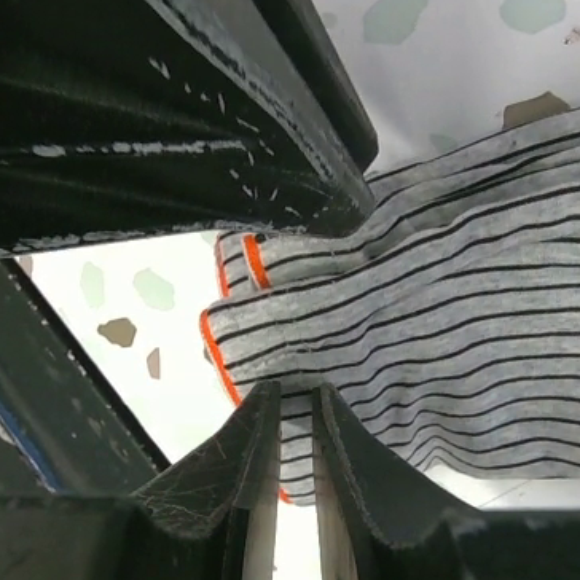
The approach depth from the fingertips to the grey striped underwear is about 0.017 meters.
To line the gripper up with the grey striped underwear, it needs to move 0.064 meters right.
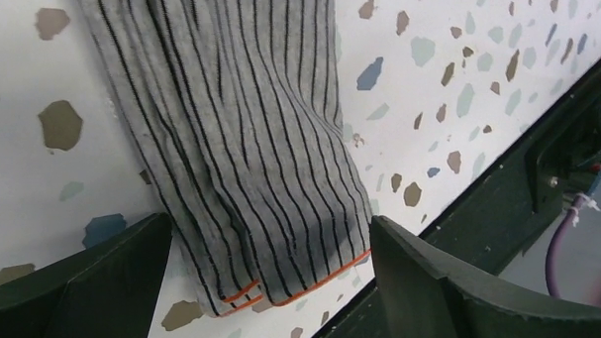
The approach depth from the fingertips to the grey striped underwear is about 0.038 meters.
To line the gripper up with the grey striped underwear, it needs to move 0.018 meters left.
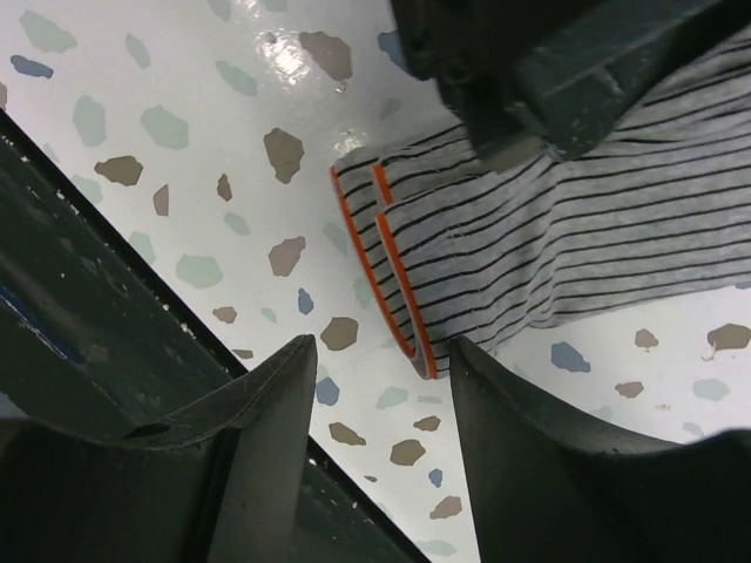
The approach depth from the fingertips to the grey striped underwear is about 0.026 meters.
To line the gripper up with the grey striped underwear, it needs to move 0.034 meters right.
